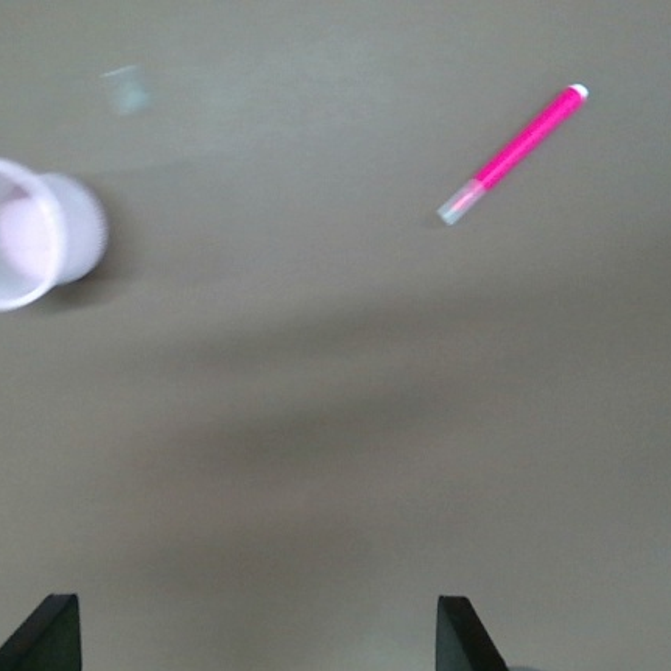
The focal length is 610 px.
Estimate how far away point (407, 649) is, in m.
0.576
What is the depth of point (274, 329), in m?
0.483
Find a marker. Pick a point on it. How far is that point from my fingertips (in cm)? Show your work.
Where the fingertips would meet: at (261, 608), depth ≈ 16.4 cm
Marker: at (572, 97), depth ≈ 42.9 cm
Forward = object depth − fingertip depth = 42.9 − 16.4 = 26.5 cm
Right of the fingertips ≈ 20.6 cm
Down from the fingertips ≈ -26.5 cm
Distance = √(forward² + right² + down²) = √(26.5² + 20.6² + (-26.5)²) = 42.8 cm
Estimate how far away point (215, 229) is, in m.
0.460
